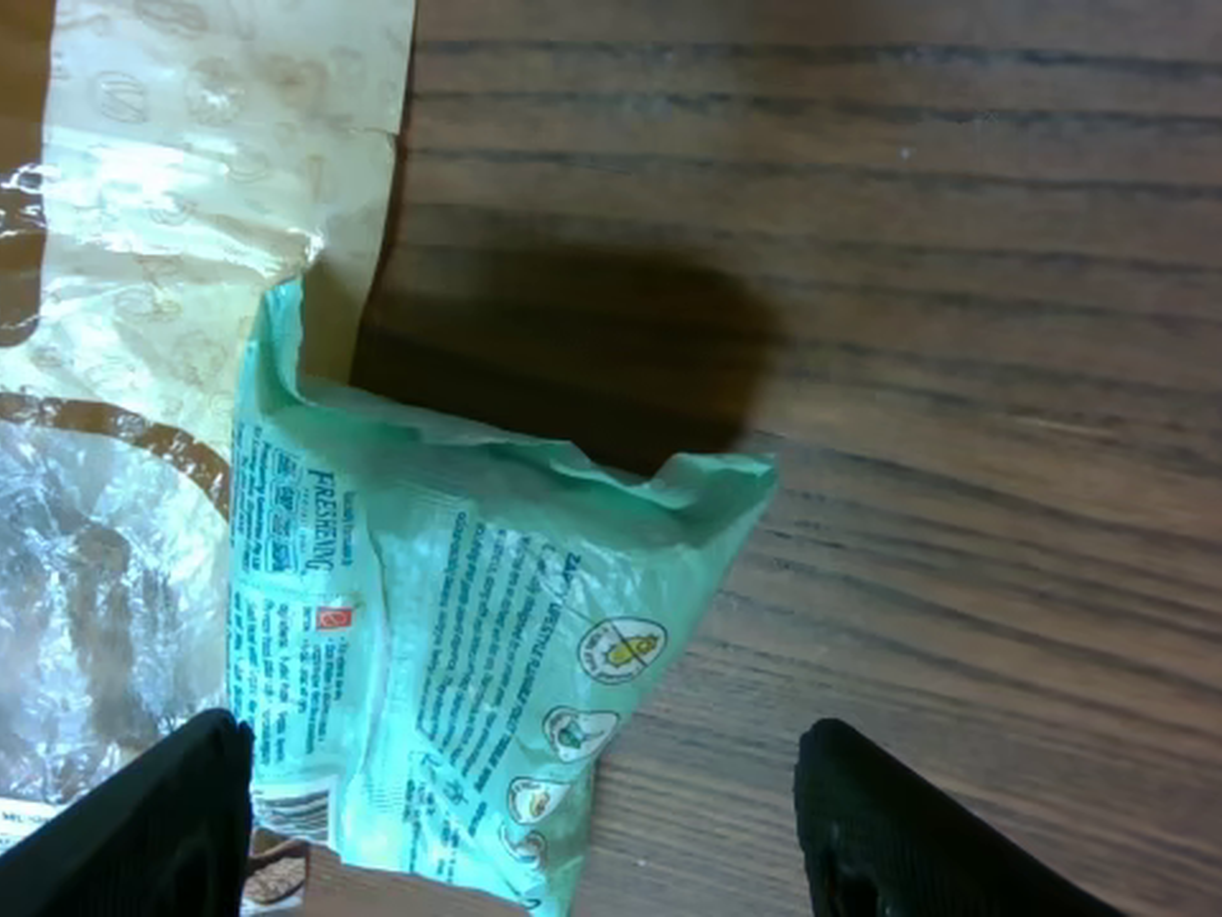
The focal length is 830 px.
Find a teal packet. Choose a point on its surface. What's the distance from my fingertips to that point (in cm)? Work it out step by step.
Where the fingertips would meet: pixel (541, 758), depth ≈ 9.5 cm
Teal packet: pixel (479, 582), depth ≈ 10.3 cm
Forward = object depth − fingertip depth = 10.3 − 9.5 = 0.8 cm
Right of the fingertips ≈ -0.8 cm
Down from the fingertips ≈ -1.9 cm
Distance = √(forward² + right² + down²) = √(0.8² + (-0.8)² + (-1.9)²) = 2.2 cm
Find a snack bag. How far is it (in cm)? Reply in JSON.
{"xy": [44, 174], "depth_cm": 11.0}
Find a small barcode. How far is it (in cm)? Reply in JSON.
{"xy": [291, 816], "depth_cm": 13.5}
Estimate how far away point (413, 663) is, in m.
0.113
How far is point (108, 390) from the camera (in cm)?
12.3
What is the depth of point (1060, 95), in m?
0.098
